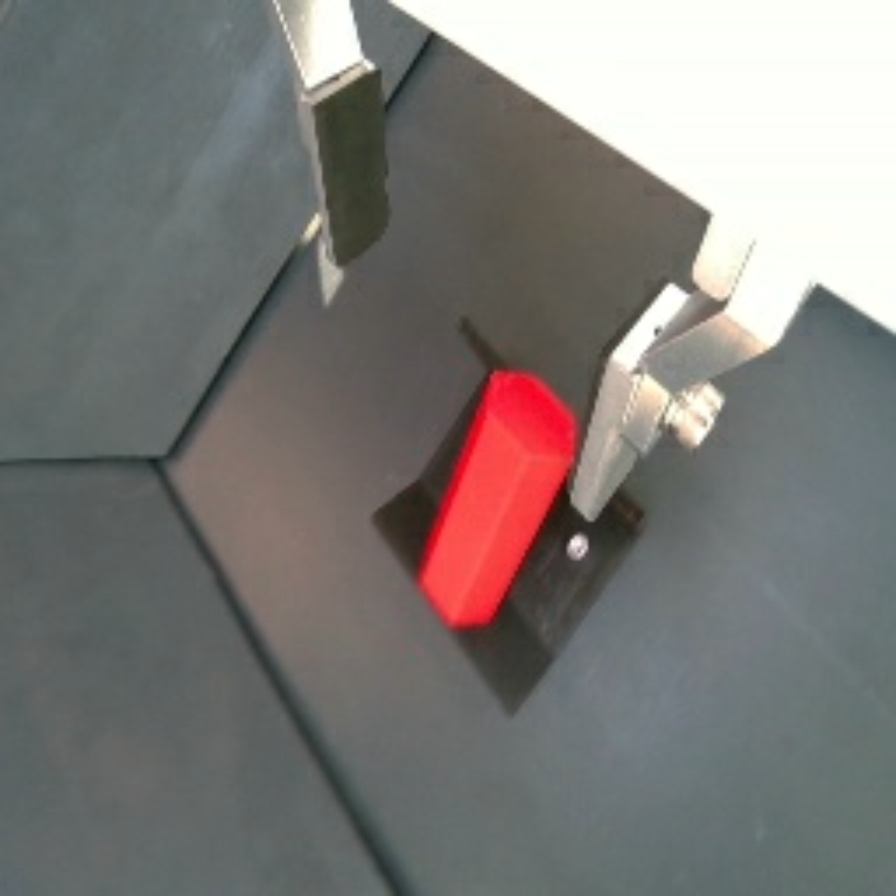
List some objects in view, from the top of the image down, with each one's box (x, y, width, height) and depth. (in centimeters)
1. red hexagonal block: [420, 371, 158, 255]; 24.1 cm
2. black plastic plate: [374, 378, 270, 336]; 32.0 cm

